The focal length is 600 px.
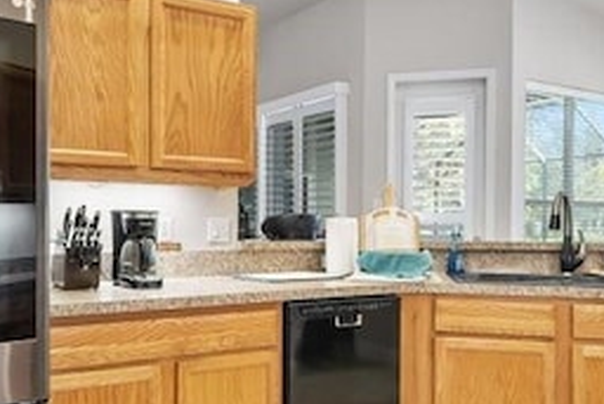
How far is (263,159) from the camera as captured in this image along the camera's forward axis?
6.10 metres

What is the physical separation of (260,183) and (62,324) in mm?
4382

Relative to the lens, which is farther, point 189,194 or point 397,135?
point 397,135

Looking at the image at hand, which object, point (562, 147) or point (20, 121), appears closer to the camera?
point (20, 121)

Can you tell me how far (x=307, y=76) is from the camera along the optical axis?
5579mm

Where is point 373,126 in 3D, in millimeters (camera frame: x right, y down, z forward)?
(519, -585, 4962)

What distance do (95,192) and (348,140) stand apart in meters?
2.94

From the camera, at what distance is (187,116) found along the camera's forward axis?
8.18 ft

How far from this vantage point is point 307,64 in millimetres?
5602

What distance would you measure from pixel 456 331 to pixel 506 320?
0.20 m

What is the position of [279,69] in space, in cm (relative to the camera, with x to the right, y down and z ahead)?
(-27, -127, 592)

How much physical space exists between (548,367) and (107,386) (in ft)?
5.86

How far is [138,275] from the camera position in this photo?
2.20 meters

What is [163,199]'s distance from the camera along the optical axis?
2653mm

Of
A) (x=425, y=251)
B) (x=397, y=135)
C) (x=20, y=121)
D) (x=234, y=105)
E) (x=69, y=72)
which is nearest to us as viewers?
(x=20, y=121)

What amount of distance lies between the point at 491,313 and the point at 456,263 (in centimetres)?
52

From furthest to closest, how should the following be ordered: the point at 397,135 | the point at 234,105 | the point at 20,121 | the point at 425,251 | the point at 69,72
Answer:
1. the point at 397,135
2. the point at 425,251
3. the point at 234,105
4. the point at 69,72
5. the point at 20,121

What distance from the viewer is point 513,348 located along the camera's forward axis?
2.61 meters

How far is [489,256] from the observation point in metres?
3.23

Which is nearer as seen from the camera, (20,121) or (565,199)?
(20,121)

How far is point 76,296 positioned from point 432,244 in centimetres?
200

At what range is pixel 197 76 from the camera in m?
2.54

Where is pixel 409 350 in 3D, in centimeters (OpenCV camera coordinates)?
(43, 64, 263)
